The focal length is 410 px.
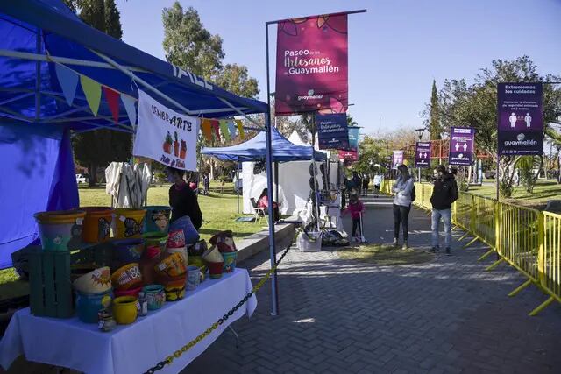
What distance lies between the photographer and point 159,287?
288 cm

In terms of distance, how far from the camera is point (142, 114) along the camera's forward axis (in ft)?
9.33

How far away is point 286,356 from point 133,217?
81.4 inches

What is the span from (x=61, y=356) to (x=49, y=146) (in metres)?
4.36

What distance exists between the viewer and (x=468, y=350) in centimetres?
418

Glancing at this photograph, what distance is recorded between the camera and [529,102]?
7.81 metres

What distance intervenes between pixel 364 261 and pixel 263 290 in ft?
9.06

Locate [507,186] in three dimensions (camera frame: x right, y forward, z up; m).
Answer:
(11.58, 20.70, 0.04)

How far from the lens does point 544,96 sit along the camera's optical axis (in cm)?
1941

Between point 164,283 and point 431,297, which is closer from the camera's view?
point 164,283

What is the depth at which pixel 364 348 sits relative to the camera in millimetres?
4285

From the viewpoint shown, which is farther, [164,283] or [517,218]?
[517,218]

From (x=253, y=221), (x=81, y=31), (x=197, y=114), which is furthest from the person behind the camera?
(x=253, y=221)

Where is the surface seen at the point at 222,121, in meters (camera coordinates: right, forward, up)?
(-0.62, 4.28, 0.69)

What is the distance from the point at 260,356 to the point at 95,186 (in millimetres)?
38468

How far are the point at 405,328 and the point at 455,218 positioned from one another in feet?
32.6

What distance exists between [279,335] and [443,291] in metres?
3.04

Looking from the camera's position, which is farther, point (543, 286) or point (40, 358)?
point (543, 286)

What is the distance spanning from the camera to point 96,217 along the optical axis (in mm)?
3186

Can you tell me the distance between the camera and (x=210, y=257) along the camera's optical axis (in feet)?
12.2

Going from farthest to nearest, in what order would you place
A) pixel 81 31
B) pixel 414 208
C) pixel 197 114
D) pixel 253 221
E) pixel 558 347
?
1. pixel 414 208
2. pixel 253 221
3. pixel 197 114
4. pixel 558 347
5. pixel 81 31

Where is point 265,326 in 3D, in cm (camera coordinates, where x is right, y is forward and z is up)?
(-19, 489, -168)

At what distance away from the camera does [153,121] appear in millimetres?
2967
